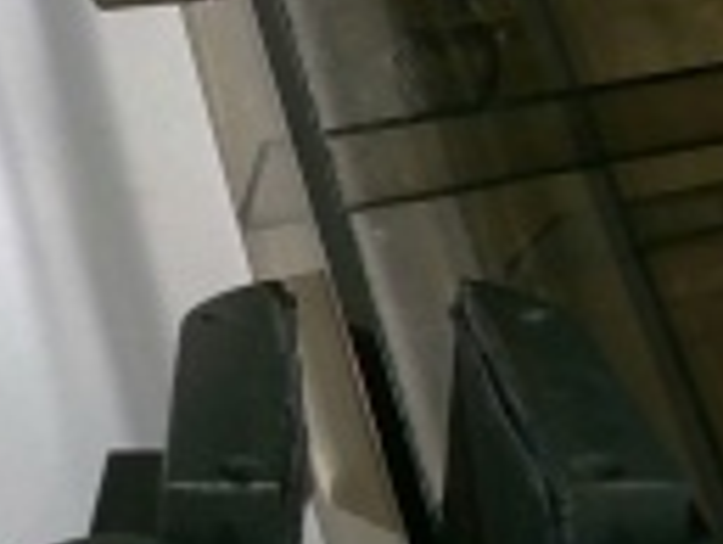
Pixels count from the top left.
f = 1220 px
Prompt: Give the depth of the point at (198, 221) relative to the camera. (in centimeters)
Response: About 15.7 centimeters.

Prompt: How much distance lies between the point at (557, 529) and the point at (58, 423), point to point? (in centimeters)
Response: About 8.7 centimeters.

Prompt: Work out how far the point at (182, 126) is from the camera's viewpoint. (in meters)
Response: About 0.162 meters.

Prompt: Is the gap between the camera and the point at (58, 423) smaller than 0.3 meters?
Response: Yes.

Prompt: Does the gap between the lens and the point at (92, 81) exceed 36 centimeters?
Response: No.

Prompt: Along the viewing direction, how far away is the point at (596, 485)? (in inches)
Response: About 2.8 inches.

